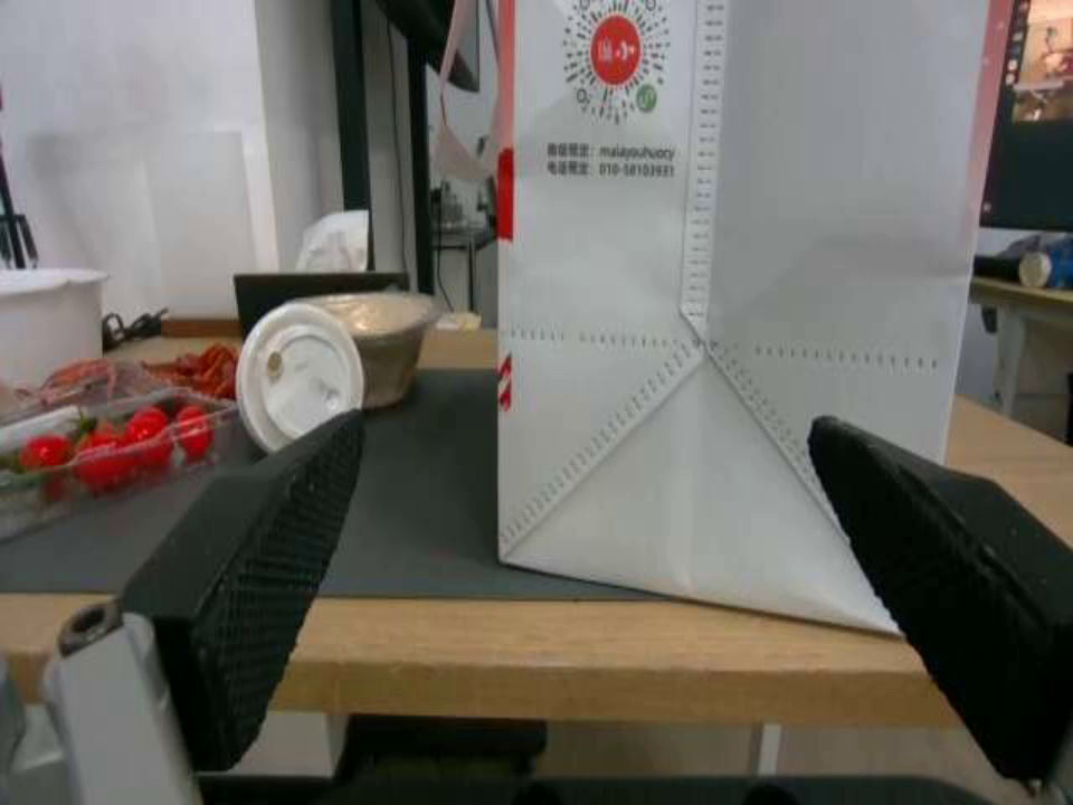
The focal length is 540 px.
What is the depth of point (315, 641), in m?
0.231
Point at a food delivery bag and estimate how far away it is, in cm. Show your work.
Pixel: (715, 335)
Edges: (498, 290), (964, 317)
Size in the image = sqrt((964 - 498)**2 + (317 - 290)**2) = 467 px
Physical size ~ 18.4 cm
Depth = focal length * physical size / size in the image = 540 * 18.4 / 467 = 21.3 cm
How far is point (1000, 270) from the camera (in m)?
1.242
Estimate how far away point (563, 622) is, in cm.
23.7
